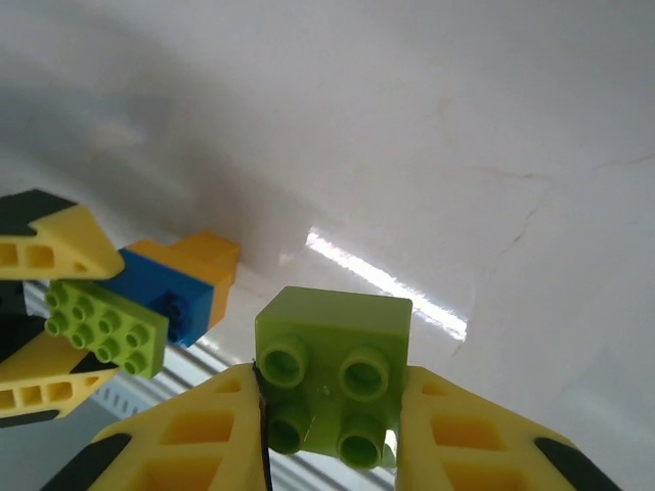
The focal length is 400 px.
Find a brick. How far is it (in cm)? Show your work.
Location: (333, 327)
Endpoints: (319, 454), (336, 292)
Size in pixels = √((336 - 319)² + (454 - 292)²) = 163 px
Actual size ≈ 3.5 cm
Distance from the camera = focal length · actual size / size in pixels = 400 · 3.5 / 163 = 8.6 cm
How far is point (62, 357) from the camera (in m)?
0.20
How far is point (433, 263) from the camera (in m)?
0.24
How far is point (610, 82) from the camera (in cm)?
18.7
